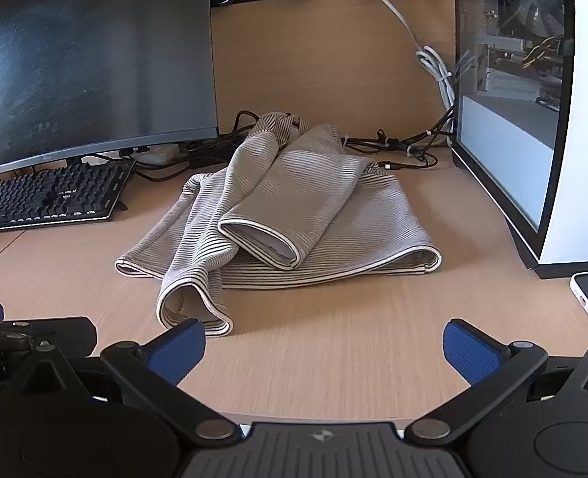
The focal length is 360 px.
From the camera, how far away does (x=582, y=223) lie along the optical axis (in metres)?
0.259

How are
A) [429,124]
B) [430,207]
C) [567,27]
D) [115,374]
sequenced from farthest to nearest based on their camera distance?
[429,124] > [430,207] > [567,27] > [115,374]

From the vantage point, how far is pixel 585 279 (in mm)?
269

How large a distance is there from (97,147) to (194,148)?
193 mm

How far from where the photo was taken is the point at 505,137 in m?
0.382

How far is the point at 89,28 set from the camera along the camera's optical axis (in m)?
0.439

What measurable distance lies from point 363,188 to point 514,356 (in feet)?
1.405

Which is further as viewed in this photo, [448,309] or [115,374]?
[448,309]

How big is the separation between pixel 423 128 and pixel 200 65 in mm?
422

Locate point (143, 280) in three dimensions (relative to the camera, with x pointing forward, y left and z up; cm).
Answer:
(36.7, 16.2, -4.4)

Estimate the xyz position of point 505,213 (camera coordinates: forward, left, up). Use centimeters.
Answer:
(37.3, -24.5, 2.8)

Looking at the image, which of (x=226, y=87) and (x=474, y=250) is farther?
(x=226, y=87)

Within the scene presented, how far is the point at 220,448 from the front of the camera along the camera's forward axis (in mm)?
52

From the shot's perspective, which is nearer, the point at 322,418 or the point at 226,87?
the point at 322,418

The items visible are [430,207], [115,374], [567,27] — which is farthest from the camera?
[430,207]

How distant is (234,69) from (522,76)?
0.498 meters

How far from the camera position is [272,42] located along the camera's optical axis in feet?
1.950

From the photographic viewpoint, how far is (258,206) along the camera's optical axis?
390mm

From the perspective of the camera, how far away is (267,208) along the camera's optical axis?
0.394 metres

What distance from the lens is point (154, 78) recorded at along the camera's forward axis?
18.45 inches

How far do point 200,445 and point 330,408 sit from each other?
7.58 inches

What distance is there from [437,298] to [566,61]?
0.235 metres

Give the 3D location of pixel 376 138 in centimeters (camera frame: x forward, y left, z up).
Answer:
(66.1, -15.4, 19.0)
